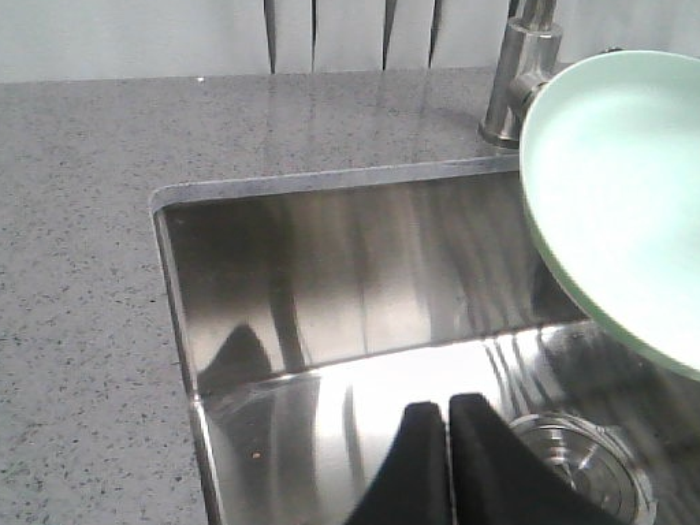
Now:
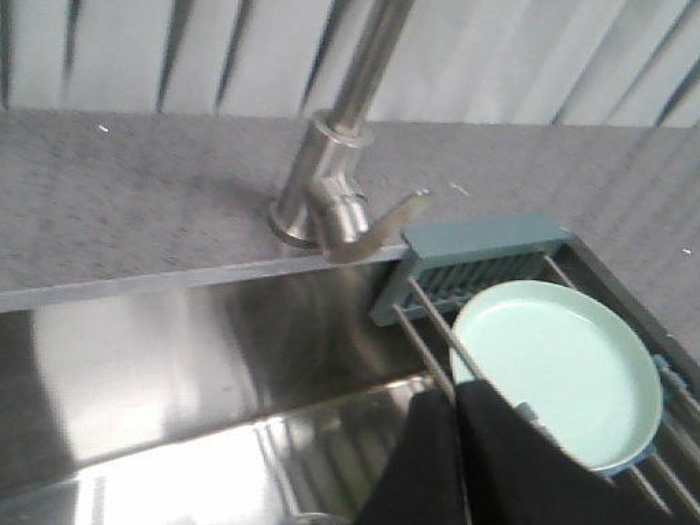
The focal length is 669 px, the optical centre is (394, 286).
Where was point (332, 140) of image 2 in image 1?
[527, 34]
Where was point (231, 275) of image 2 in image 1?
[451, 169]
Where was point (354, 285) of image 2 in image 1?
hidden
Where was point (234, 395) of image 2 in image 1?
[466, 307]
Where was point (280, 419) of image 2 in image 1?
[507, 337]
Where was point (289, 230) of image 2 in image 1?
[498, 134]
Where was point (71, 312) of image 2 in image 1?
[332, 198]
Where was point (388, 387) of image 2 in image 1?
hidden
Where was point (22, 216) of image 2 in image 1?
[293, 134]
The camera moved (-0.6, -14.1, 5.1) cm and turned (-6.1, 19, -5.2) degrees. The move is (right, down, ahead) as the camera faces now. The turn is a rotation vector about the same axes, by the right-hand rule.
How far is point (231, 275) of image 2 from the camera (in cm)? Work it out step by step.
Same point in image 1: (451, 169)
Lens distortion: small
With the camera's turn undone = (451, 169) rotated by (6.1, -19, 5.2) degrees = (239, 85)
Parallax in y = 85 - 275 = -190 px
Pixels from centre = 85 - 286 = -201 px
Depth = (focal length × move down - pixels from centre × move ahead) / parallax = (669 × (-14.1) - (-201) × 5.1) / (-190) = (-9432.9 - (-1025.1)) / (-190) = -8407.8 / (-190) = 44.3 cm
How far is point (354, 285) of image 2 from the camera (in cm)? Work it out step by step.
Same point in image 1: hidden, so can't triangulate
Depth ≈ 53.2 cm
